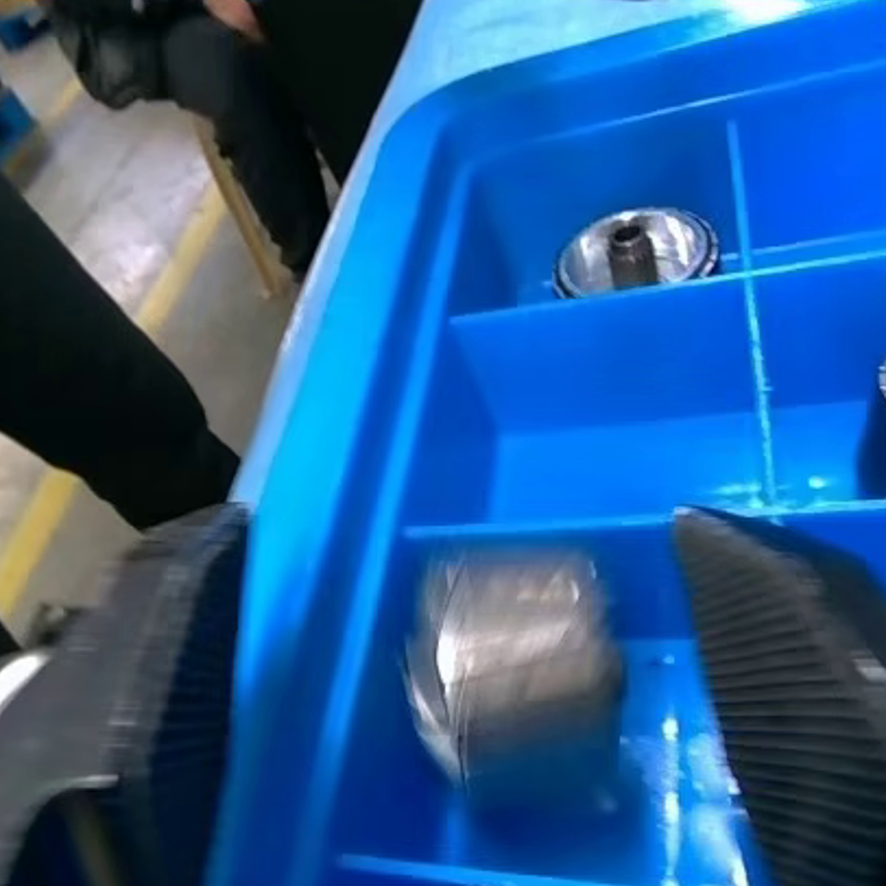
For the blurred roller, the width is 28 mm.
